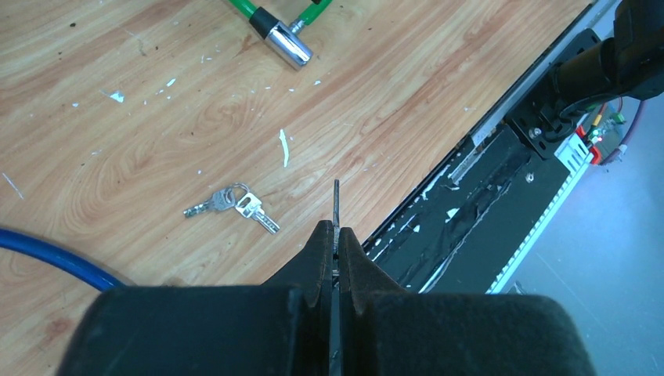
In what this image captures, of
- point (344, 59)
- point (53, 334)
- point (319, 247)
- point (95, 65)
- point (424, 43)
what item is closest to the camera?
point (319, 247)

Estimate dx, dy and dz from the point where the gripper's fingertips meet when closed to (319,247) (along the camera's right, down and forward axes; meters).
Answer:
(-0.005, 0.000, -0.040)

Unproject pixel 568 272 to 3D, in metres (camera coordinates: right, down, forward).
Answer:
(0.253, 0.090, 0.368)

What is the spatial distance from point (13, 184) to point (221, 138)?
0.145m

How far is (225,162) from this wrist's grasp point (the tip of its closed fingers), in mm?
167

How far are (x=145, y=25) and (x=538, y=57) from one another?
429 mm

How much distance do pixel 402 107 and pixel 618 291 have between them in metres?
0.331

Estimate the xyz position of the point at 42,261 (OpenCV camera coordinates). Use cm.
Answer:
(-20.3, 4.8, 22.9)

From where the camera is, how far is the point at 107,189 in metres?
0.253

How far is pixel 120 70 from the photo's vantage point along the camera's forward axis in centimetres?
26.8

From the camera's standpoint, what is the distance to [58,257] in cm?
22.9

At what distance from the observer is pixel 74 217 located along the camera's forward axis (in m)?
0.244

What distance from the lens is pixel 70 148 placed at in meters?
0.250

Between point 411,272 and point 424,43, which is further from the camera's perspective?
point 424,43

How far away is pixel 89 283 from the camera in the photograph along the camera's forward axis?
23.3 centimetres

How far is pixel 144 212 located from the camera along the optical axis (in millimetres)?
258

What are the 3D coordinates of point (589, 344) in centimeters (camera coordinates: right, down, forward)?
(27.2, 16.5, 36.2)

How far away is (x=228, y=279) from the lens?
0.269 m

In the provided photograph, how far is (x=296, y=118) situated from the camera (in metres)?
0.305

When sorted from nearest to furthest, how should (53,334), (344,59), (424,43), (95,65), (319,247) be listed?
(319,247)
(53,334)
(95,65)
(344,59)
(424,43)

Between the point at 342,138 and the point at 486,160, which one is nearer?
the point at 342,138

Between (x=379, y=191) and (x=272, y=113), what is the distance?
0.394 feet

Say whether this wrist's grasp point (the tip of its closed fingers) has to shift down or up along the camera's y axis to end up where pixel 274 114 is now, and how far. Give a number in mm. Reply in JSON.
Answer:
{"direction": "up", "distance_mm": 86}

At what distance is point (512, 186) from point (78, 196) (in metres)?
0.397

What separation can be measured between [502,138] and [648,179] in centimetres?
22.9

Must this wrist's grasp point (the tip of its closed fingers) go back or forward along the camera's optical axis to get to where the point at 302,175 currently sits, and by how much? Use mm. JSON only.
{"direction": "forward", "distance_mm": 150}
